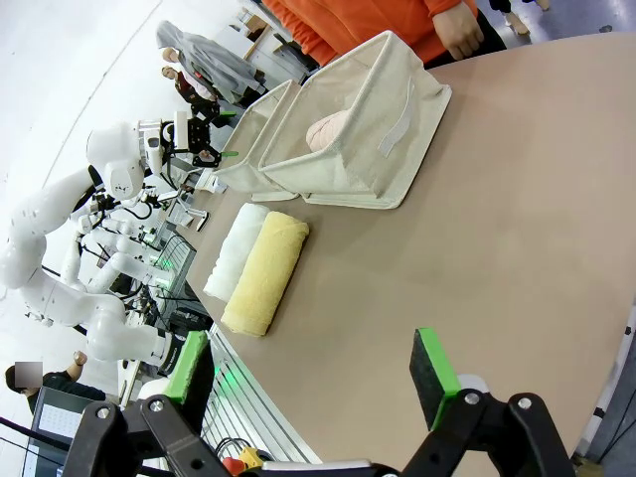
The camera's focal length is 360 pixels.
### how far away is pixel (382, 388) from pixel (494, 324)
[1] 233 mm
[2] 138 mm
[2]

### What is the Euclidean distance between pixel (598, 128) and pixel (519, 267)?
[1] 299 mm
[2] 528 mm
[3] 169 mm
[3]

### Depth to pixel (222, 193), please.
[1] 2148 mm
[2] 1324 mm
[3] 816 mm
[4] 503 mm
[1]

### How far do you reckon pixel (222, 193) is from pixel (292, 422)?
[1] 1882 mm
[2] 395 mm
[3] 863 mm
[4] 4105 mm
[1]

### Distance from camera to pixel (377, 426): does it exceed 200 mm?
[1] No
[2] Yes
[2]

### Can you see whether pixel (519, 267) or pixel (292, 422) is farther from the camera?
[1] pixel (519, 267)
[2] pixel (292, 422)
[2]

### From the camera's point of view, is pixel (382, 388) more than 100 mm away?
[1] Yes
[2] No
[1]

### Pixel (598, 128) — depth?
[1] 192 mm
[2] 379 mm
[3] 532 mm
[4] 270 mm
[4]

